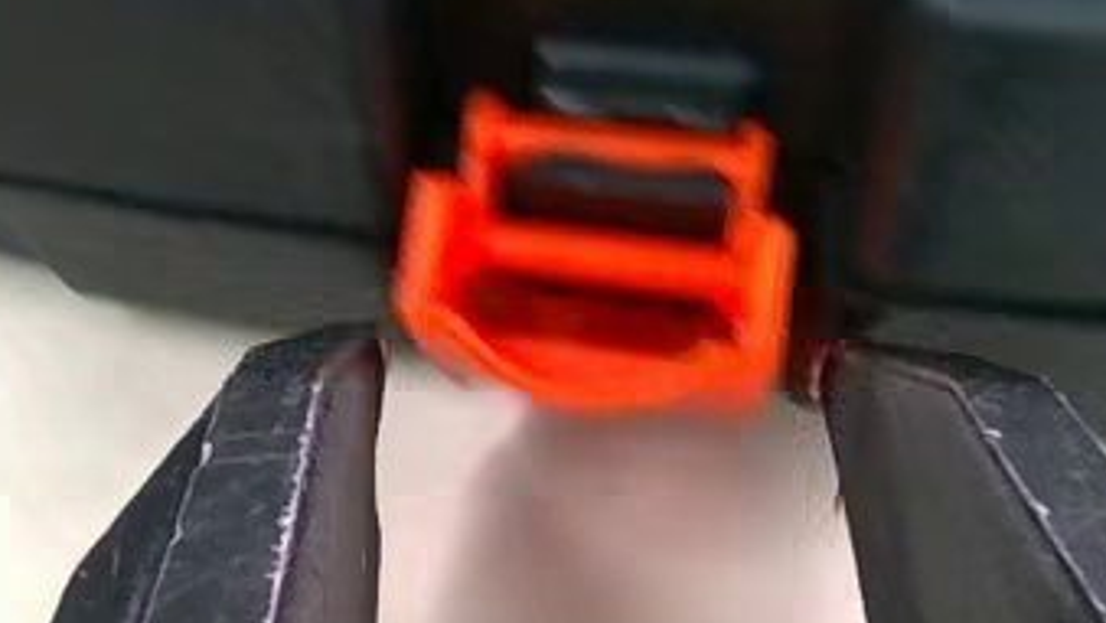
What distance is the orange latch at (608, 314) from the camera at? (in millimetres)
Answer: 101 millimetres.
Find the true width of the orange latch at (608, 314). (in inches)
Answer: 1.1 inches.
